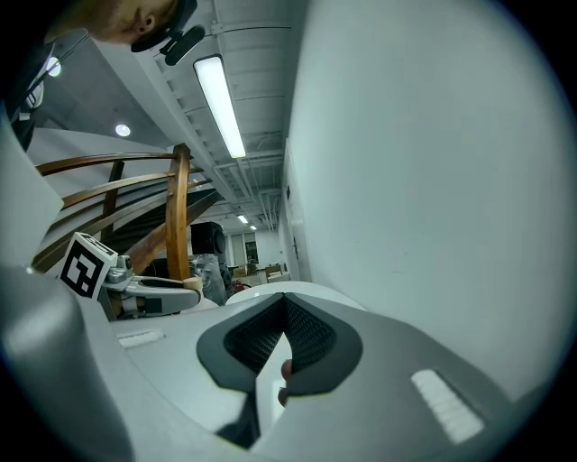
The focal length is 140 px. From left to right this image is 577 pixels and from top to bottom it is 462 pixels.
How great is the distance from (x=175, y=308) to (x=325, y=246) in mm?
741

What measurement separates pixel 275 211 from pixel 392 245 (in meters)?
3.442

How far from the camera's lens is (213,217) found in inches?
135.20

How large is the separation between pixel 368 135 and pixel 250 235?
3966 millimetres

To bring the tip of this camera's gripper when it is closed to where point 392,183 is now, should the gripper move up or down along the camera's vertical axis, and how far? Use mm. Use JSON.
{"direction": "up", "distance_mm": 162}

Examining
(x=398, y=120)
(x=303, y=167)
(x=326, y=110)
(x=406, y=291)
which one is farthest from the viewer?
(x=303, y=167)

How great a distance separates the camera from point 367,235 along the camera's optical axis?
39.8 centimetres

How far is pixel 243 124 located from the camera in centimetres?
133.0

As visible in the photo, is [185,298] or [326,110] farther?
[326,110]

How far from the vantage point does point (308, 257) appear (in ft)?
3.656

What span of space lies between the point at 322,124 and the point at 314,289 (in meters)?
0.844

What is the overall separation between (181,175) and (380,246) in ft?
5.399

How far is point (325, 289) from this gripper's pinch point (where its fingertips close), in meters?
0.686

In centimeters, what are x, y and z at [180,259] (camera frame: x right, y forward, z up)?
(-93.8, 100.5, -25.8)

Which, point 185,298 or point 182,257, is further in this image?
point 182,257

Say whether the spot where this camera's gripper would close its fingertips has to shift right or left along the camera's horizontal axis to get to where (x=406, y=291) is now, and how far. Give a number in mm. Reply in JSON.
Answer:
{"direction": "right", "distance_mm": 294}

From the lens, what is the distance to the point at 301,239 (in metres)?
1.427

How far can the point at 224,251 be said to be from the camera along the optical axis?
2.617 m

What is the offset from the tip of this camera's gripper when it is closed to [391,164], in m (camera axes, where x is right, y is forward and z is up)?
(0.248, 0.152, 0.205)

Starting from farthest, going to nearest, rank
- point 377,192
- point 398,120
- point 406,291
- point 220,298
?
1. point 220,298
2. point 377,192
3. point 406,291
4. point 398,120

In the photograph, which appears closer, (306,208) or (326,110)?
(326,110)

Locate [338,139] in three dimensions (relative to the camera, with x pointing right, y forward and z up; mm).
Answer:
(189, 445, 340)

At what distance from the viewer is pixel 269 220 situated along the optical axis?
3722 millimetres

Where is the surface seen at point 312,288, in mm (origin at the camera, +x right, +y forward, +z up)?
(140, 759, -341)

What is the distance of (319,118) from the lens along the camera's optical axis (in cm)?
53.7

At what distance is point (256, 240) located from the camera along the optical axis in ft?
13.113

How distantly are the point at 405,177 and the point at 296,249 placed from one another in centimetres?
174.3
